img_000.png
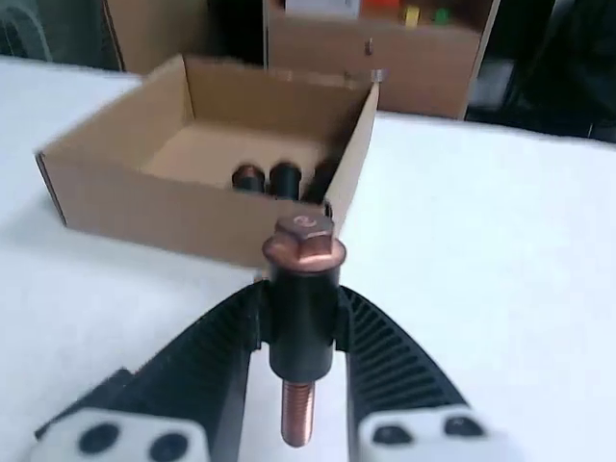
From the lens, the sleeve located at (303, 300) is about 11.8 cm away.
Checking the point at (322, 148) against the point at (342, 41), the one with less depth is the point at (322, 148).
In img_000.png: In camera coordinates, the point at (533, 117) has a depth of 204.2 cm.
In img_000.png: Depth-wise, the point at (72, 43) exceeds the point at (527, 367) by 83.2 cm.
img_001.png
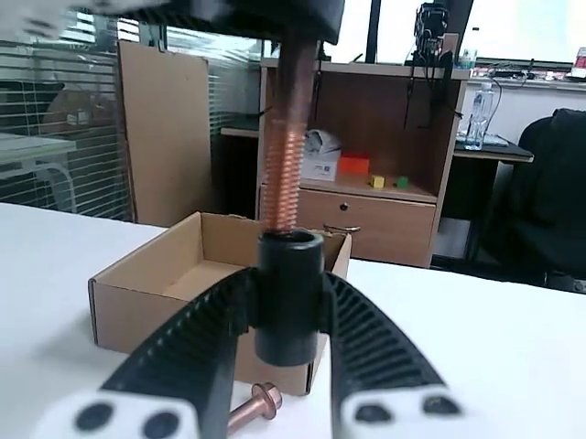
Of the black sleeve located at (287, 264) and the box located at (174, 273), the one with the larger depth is the box.
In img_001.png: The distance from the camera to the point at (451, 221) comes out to 222.8 cm.
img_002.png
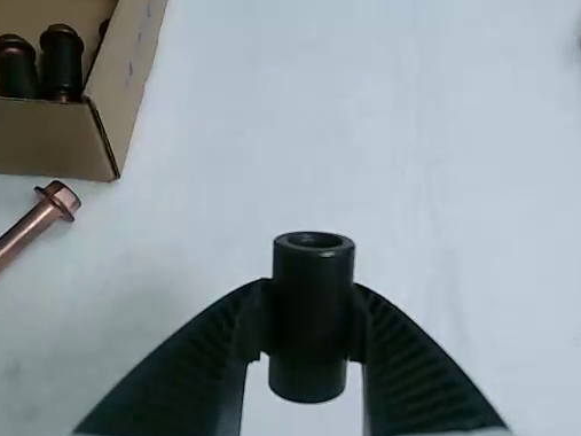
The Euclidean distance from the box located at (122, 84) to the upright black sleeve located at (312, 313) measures 17.1 cm.
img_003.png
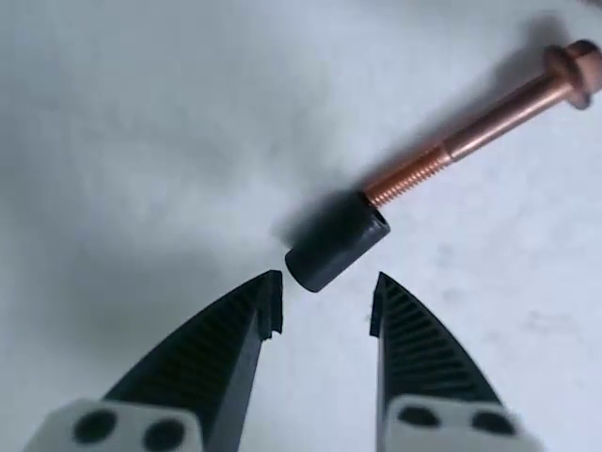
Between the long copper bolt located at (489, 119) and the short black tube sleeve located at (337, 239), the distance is 6.2 cm.
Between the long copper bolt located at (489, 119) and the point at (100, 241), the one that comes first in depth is the long copper bolt located at (489, 119).
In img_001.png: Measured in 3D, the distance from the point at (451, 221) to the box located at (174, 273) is 207.2 cm.
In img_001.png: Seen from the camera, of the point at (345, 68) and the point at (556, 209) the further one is the point at (556, 209).
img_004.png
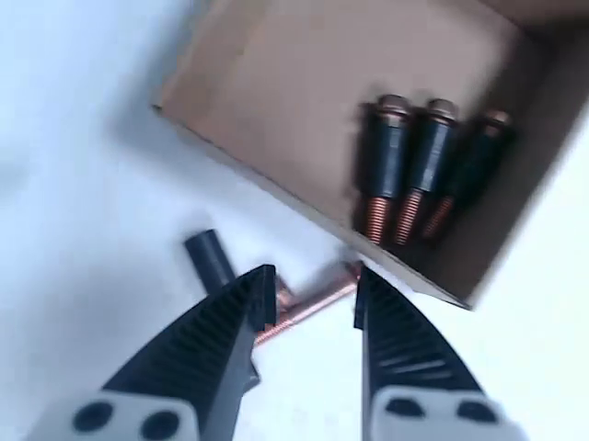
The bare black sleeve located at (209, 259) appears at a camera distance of 19.8 cm.
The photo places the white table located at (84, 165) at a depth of 21.4 cm.
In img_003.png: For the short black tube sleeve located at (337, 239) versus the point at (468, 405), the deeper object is the short black tube sleeve located at (337, 239).
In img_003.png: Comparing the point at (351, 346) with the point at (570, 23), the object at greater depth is the point at (351, 346).
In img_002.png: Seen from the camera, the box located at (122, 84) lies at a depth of 24.6 cm.
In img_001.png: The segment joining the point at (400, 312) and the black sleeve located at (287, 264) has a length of 27.7 cm.
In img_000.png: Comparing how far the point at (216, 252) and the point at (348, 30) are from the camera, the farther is the point at (348, 30).
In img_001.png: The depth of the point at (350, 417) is 7.4 cm.
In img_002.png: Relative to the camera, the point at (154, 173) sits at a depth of 26.5 cm.
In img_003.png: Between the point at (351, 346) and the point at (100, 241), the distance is 10.8 cm.
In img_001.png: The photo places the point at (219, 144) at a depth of 176.3 cm.
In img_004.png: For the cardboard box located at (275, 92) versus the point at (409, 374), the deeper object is the cardboard box located at (275, 92).
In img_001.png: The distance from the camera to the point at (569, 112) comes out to 182.7 cm.
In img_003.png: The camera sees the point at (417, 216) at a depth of 15.3 cm.
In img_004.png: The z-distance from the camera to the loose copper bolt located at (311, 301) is 20.9 cm.
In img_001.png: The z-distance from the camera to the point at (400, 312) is 36.9 cm.
